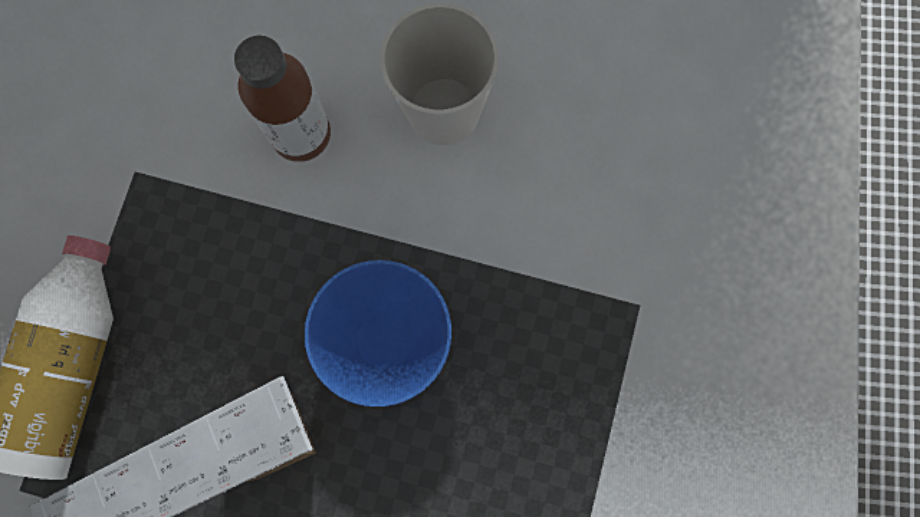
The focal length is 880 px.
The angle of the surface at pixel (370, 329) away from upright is 89 degrees.
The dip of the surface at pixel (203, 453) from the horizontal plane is 21 degrees.
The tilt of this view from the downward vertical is 12 degrees.
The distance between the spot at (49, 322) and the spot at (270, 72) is 9.0 inches.
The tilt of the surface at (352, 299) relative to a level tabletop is 52 degrees.
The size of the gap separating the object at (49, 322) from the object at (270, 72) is 5.4 inches.
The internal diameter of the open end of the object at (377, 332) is 3.7 inches.
